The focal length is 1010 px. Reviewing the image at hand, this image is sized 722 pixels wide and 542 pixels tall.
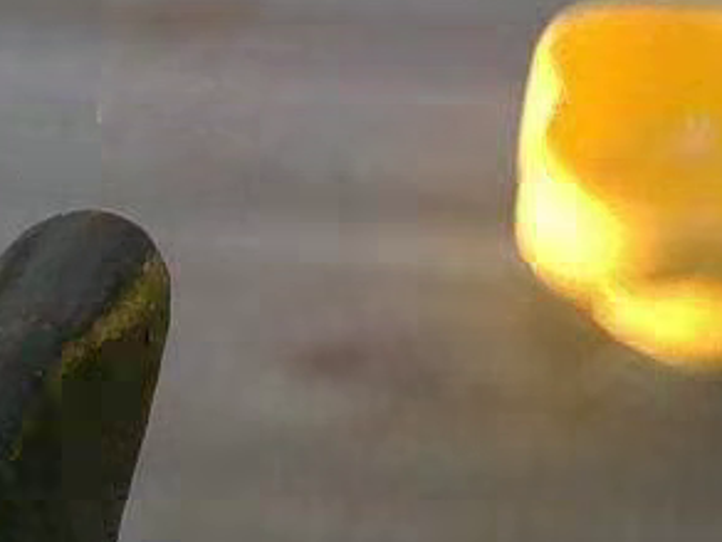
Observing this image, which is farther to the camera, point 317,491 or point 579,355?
point 579,355

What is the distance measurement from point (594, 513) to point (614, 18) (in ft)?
0.40

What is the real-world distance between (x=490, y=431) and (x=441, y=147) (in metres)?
0.11

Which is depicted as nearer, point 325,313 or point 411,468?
point 411,468

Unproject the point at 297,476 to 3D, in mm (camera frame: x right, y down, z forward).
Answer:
(-11, 37, 186)

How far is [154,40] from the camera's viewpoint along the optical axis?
0.32 m

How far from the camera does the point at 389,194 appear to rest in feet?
0.86

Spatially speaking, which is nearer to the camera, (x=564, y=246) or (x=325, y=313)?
(x=564, y=246)

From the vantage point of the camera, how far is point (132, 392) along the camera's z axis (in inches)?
3.69

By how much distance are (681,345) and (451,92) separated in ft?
0.43

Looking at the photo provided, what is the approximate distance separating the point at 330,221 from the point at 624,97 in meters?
0.08

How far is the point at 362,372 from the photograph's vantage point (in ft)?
0.69

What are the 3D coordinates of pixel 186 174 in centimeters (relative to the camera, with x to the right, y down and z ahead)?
(-4.4, -2.5, 25.9)

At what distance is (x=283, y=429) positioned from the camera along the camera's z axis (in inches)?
7.67

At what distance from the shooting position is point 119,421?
9.1cm

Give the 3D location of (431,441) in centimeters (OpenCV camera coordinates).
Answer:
(1.4, 3.3, 19.6)

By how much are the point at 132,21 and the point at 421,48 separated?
95mm

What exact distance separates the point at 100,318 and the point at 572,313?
161mm

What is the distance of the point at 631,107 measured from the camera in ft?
0.78

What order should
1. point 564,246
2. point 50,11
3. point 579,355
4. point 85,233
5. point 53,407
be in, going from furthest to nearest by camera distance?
point 50,11
point 579,355
point 564,246
point 85,233
point 53,407

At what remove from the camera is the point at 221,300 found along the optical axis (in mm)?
222

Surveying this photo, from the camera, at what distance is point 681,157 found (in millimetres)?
237

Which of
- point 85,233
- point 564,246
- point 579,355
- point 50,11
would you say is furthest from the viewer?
point 50,11
